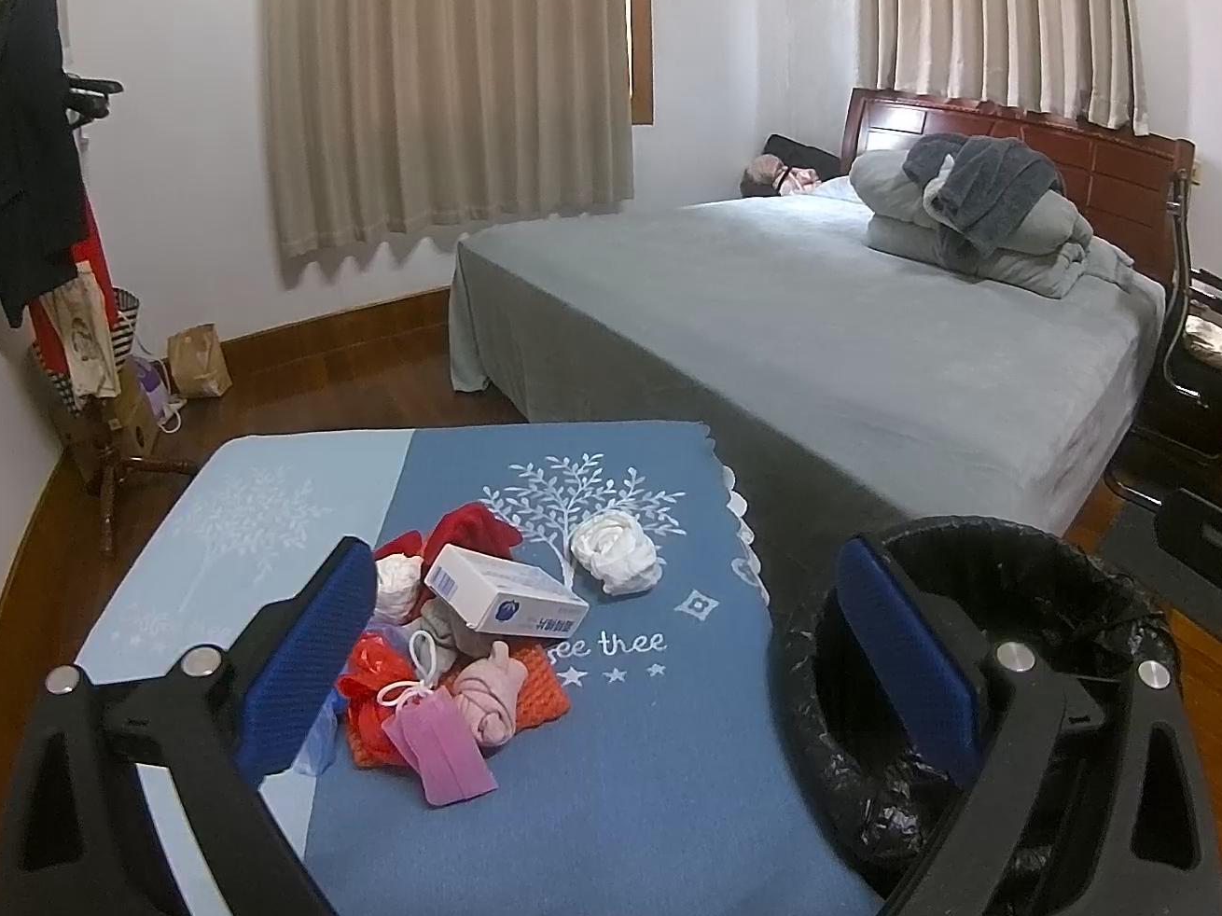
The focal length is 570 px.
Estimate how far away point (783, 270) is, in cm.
136.1
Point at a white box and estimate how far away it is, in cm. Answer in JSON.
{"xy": [506, 593], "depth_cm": 30.9}
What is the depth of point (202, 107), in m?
1.523
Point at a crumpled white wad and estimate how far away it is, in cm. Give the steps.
Location: (613, 553)
Edge pixels: (589, 575), (646, 534)
Size in the image = sqrt((646 - 589)^2 + (575 - 534)^2) = 70 px
True size: about 5.3 cm
Distance from the camera = focal length * true size / size in the image = 570 * 5.3 / 70 = 43.2 cm
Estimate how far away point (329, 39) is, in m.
1.627
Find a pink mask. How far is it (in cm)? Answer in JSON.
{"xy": [440, 751], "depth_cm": 23.8}
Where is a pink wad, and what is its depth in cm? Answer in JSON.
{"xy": [489, 700], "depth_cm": 27.8}
